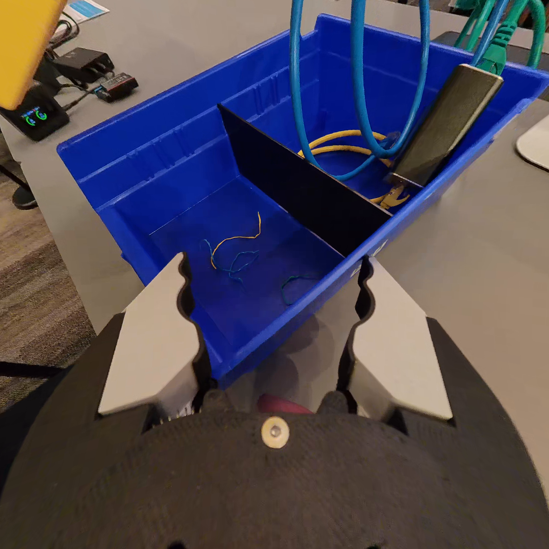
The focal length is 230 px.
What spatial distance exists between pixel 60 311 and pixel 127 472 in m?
1.354

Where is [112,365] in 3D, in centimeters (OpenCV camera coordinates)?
(-4.7, 2.6, 6.7)

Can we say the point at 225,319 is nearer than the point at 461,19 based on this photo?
Yes

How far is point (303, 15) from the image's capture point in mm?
507

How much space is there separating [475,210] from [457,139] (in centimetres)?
10.2

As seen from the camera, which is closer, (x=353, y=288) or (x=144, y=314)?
(x=144, y=314)

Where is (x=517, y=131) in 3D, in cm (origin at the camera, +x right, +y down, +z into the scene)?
(29.0, -17.1, 27.5)

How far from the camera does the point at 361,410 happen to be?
0.072 m

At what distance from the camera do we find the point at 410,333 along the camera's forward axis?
7.9cm

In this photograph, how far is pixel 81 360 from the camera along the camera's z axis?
6.8 centimetres

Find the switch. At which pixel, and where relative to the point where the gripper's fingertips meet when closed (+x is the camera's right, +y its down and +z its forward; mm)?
(445, 124), offset (122, -92, 12)

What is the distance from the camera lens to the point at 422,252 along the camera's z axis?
21.6 centimetres

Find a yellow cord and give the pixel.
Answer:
(336, 135)

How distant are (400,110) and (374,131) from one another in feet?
0.105

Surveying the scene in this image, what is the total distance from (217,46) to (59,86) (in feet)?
1.082

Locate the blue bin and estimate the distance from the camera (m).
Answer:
[166, 148], 0.213 m

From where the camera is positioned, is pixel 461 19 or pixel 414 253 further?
pixel 461 19

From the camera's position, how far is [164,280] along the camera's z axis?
0.102 metres

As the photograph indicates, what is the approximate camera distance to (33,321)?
3.338 feet

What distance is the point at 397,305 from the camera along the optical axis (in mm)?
91
